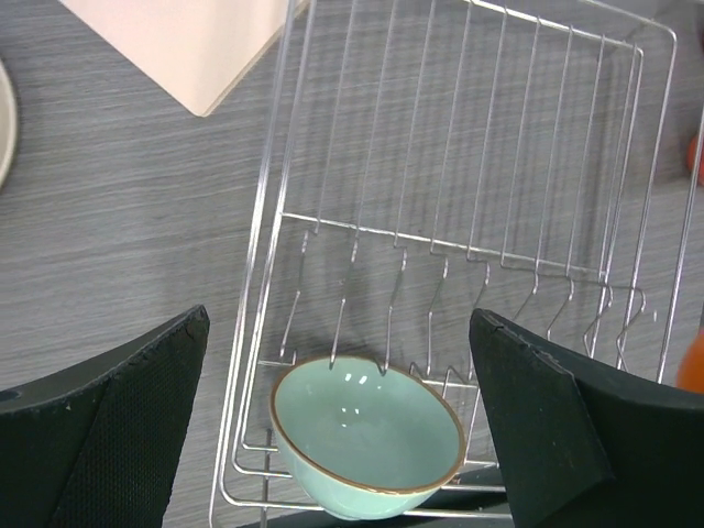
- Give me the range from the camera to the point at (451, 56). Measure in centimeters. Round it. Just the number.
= 36
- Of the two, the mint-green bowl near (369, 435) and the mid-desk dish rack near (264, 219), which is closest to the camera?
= mint-green bowl
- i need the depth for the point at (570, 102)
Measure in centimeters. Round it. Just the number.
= 38
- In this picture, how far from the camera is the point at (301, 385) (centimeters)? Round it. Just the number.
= 28
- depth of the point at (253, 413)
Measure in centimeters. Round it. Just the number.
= 33
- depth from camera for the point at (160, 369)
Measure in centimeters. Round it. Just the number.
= 11
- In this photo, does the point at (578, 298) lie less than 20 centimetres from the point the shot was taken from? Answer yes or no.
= no
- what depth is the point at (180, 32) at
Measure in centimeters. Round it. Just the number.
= 33
